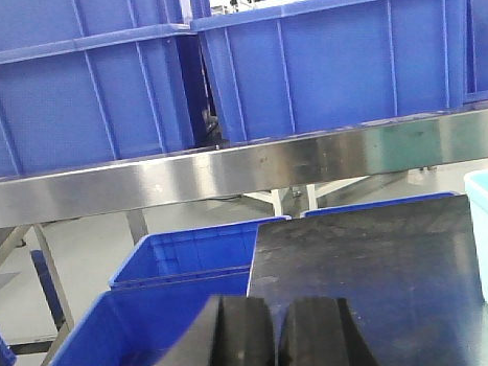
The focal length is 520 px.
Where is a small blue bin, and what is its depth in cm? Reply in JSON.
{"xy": [331, 62], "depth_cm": 65.7}
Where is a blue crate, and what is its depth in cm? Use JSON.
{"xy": [132, 324], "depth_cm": 112.9}
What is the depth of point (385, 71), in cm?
65.7
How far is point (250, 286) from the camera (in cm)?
49.9
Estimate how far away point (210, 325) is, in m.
0.10
